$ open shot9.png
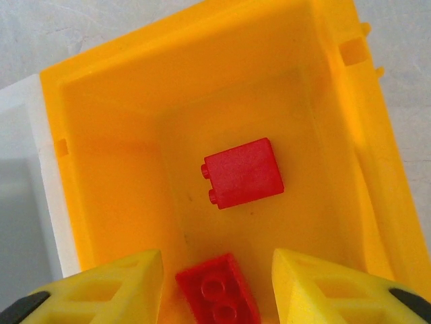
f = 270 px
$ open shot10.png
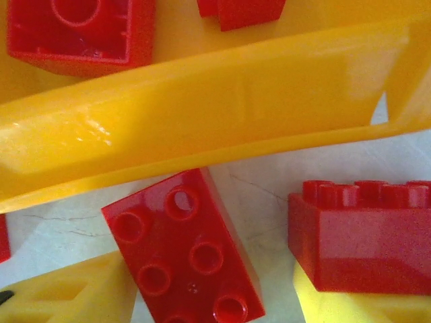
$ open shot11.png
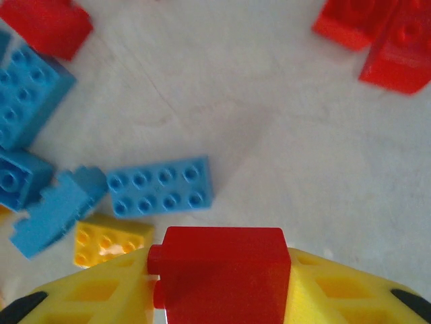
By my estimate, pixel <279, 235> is 8.5 cm from the camera.
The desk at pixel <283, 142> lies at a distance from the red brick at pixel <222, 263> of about 11.1 cm.
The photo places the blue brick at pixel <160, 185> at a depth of 16.1 cm.
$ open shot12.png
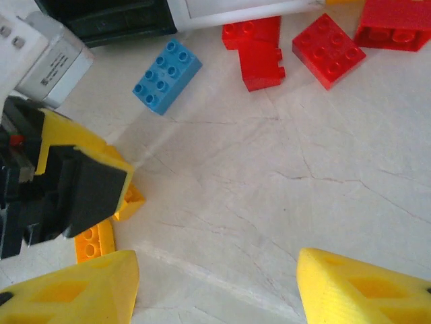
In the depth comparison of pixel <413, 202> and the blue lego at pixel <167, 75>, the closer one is pixel <413, 202>.
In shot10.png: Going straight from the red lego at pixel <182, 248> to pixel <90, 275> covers 2.6 cm.
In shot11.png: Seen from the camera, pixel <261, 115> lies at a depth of 16.9 cm.
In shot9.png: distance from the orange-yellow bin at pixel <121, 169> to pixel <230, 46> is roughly 7.7 cm
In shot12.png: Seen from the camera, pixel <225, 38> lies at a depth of 22.8 cm.
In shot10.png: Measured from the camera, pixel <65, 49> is 8.0 cm away.
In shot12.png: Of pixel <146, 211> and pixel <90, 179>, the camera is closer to pixel <90, 179>.
